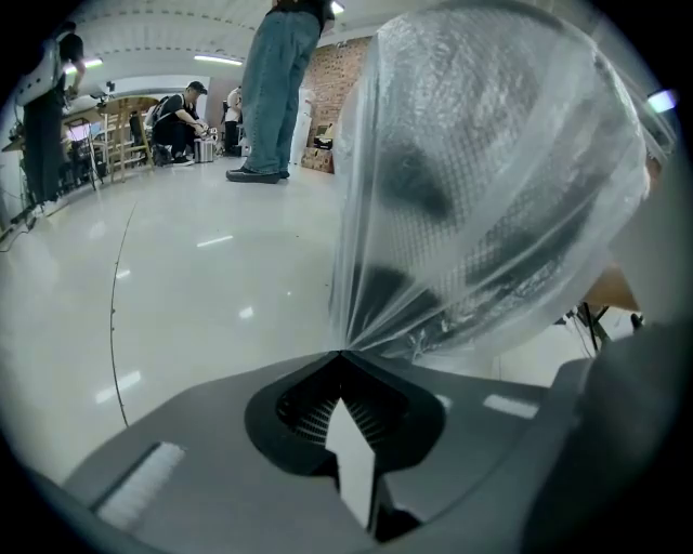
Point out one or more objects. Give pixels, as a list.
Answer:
- trash bag (486, 184)

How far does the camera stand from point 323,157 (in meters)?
1.97

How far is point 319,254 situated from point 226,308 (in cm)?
18.9

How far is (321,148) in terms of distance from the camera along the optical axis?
6.358 feet

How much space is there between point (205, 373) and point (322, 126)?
2.81 m

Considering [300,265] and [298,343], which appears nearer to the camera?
[298,343]

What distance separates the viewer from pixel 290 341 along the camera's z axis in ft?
0.54

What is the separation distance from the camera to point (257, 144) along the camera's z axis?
0.60m

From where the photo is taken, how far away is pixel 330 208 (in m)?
0.59

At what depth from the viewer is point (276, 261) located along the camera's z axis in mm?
265

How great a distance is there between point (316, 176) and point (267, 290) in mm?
1542

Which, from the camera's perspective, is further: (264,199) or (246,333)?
(264,199)

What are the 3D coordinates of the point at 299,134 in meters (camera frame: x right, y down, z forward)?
(-0.671, -2.243, 2.088)

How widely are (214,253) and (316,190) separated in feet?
2.37

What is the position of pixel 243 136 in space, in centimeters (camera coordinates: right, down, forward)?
(-221.9, -312.8, 268.9)

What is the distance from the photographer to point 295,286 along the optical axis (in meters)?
0.23

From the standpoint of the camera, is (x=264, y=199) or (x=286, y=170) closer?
(x=264, y=199)

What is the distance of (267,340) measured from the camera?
15.8cm
